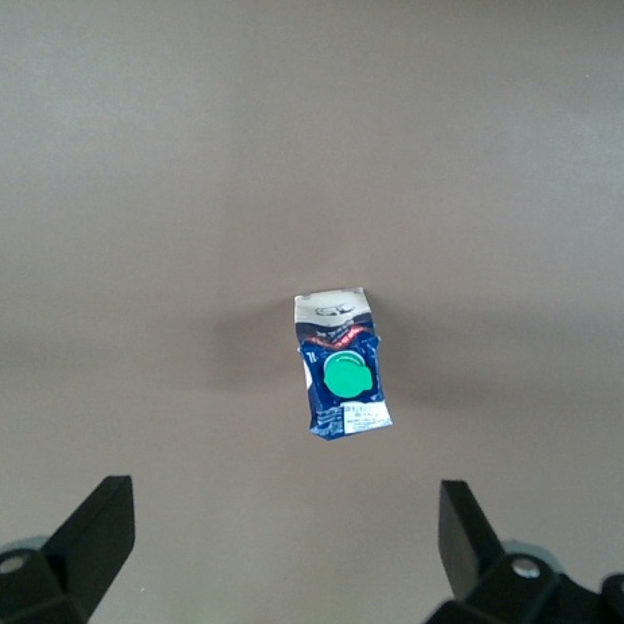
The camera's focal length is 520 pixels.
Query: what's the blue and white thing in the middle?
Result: a drink carton, likely milk
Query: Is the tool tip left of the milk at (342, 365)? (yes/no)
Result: Yes
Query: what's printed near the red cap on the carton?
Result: the cap is green, not red
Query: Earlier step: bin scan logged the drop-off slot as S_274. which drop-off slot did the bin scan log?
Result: The bin scan logged slot S_274.
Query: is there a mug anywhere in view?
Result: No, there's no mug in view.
